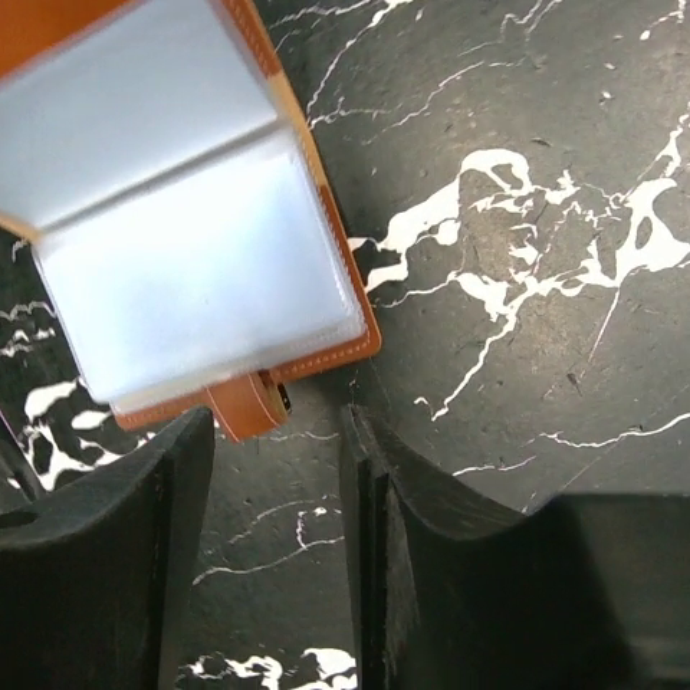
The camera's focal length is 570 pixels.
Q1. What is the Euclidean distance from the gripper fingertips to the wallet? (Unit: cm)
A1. Approx. 8.5 cm

